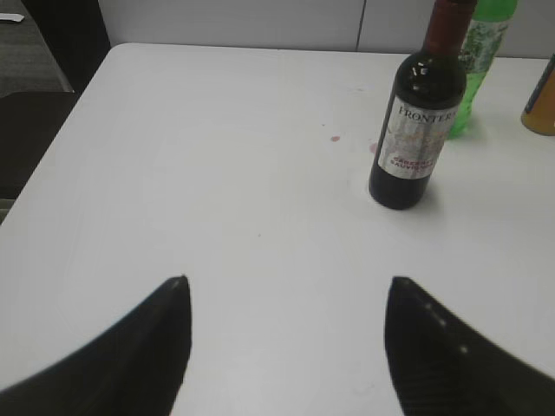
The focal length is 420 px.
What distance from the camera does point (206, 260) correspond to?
407 mm

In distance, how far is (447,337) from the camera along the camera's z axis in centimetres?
8.5

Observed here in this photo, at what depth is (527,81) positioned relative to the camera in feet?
2.102

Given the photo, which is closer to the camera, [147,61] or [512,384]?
[512,384]

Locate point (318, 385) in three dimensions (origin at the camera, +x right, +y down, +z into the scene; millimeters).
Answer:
(30, 146, 328)

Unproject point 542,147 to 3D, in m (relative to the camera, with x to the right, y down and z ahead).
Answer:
(0.326, -0.059, 0.534)

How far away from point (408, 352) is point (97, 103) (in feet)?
1.896

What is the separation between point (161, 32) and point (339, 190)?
418 millimetres

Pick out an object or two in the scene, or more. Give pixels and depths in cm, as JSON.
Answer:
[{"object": "bottle", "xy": [416, 130], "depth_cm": 37.2}]

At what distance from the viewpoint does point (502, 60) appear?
684mm

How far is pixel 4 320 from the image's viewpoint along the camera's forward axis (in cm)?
36.2

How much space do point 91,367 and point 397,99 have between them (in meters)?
0.344

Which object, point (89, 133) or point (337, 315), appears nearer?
point (337, 315)

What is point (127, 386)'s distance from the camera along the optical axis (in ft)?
0.252

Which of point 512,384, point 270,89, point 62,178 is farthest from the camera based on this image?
point 270,89

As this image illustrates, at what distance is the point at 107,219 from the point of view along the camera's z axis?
440mm

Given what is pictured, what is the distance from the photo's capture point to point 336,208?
17.94 inches

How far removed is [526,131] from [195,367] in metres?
0.496
